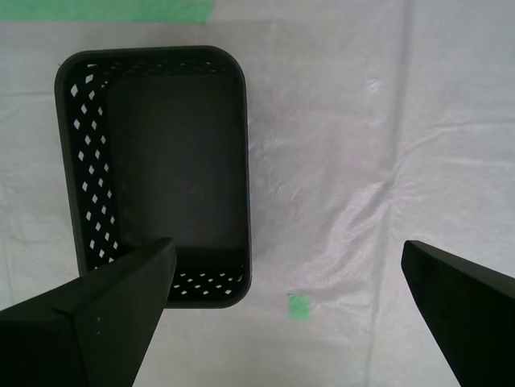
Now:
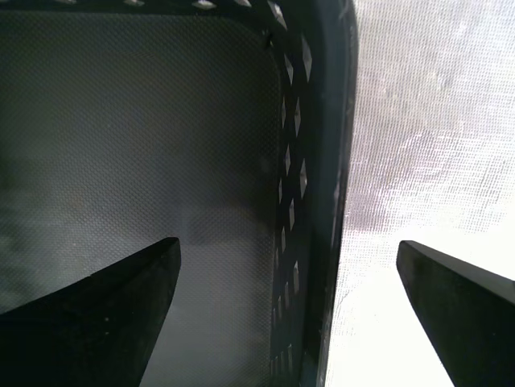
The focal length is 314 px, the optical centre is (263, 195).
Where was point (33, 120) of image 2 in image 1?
[150, 115]
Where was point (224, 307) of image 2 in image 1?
[225, 194]
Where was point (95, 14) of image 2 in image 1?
[175, 75]
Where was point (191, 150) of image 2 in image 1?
[209, 124]
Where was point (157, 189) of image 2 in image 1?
[196, 141]
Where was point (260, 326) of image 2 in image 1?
[241, 204]
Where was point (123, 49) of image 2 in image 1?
[184, 87]
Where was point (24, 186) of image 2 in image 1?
[144, 142]
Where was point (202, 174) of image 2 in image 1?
[214, 133]
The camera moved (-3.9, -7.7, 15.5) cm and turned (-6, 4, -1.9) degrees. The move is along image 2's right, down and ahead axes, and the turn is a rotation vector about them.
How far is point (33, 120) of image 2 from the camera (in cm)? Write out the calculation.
Match in image 1: (150, 115)
Lens distortion: small
Corrected for the turn = (150, 115) rotated by (6, -4, 1.9) degrees = (124, 72)
Shift in x = 124 - 33 = 91 px
Pixels from centre = 124 - 263 = -139 px
Depth = (focal length · move right - pixels from centre · move ahead) / shift = (314 · (-3.9) - (-139) · 15.5) / 91 = (-1224.6 - (-2154.5)) / 91 = 929.9 / 91 = 10.2 cm
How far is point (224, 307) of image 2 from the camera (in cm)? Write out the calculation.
Match in image 1: (225, 194)
Lens distortion: small
Corrected for the turn = (225, 194) rotated by (6, -4, 1.9) degrees = (203, 159)
Shift in y = 159 - 307 = -148 px
Pixels from centre = 159 - 195 = -36 px
Depth = (focal length · move down - pixels from centre · move ahead) / shift = (314 · (-7.7) - (-36) · 15.5) / (-148) = (-2417.8 - (-558)) / (-148) = -1859.8 / (-148) = 12.6 cm
